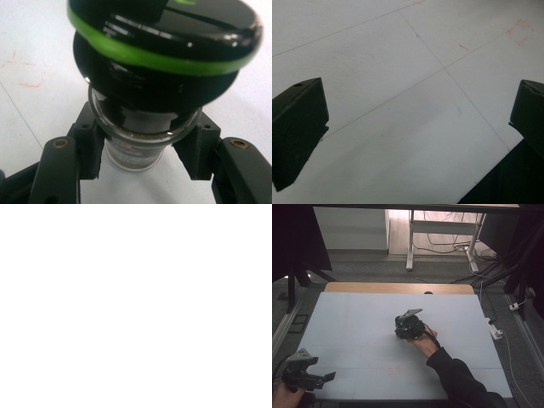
camera range to the spot at (43, 86) = 15.5 cm
camera range to the spot at (62, 41) = 17.8 cm
camera range to the spot at (160, 161) = 13.3 cm
camera range to the spot at (11, 181) = 5.5 cm
